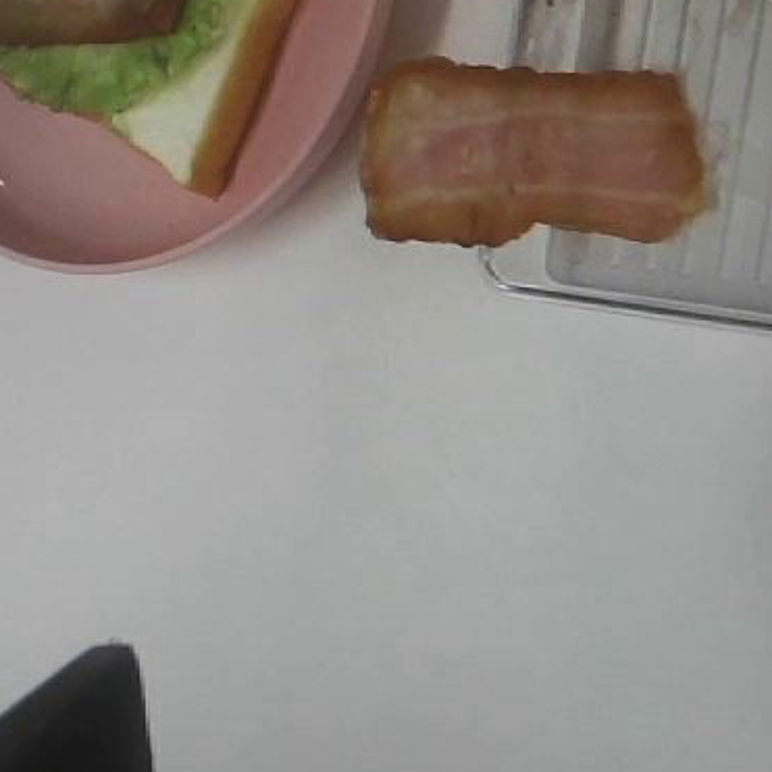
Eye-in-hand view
(1) Is the plate at (34, 179) sitting left or right of the fingertips?
Solution: left
(2) To get the tool pointing straight at the bacon at (477, 157), which way do I go and by how much?
Solution: right by 0.01 metres, up by 0.04 metres
(3) How much further along its pointing direction must the tool tip go to reach the level of the bacon at (477, 157)?
Solution: 0.17 metres
(4) How far away along the pointing direction is the plate at (34, 179) from the gripper fingertips?
Solution: 0.28 metres
(5) Gripper frame: the plate at (34, 179)'s up/down offset from the tool axis?
Solution: up by 0.02 metres
